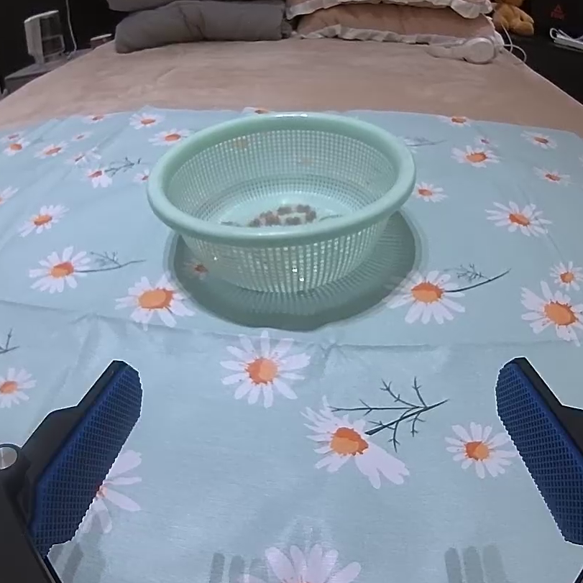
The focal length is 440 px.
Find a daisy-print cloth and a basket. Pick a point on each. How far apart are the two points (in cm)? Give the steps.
Daisy-print cloth: at (320, 509), depth ~ 19.1 cm
Basket: at (279, 204), depth ~ 42.3 cm
Gap in the image plane ~ 17.1 cm
Depth gap = 42.3 - 19.1 = 23.2 cm
Total distance = sqrt(gap in the image plane**2 + depth gap**2) = sqrt(17.1**2 + 23.2**2) = 28.8 cm
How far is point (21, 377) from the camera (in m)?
0.246
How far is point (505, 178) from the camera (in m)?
0.474
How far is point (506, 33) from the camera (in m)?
1.366
